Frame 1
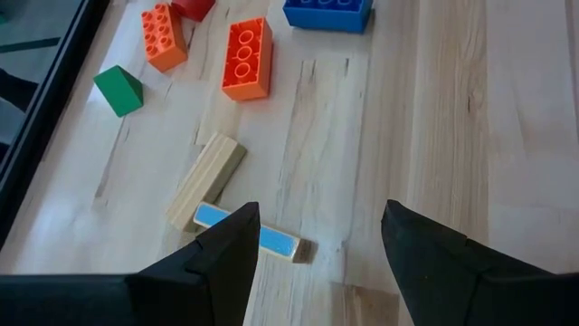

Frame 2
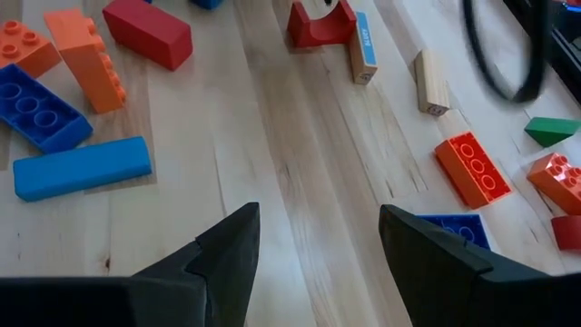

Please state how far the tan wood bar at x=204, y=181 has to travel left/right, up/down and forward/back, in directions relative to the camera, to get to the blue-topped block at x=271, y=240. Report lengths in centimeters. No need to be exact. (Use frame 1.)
Right 5 centimetres, then down 3 centimetres, then back 4 centimetres.
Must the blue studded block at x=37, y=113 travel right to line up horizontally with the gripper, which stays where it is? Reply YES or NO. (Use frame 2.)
YES.
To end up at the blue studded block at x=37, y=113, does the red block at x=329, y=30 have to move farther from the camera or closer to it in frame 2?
Closer.
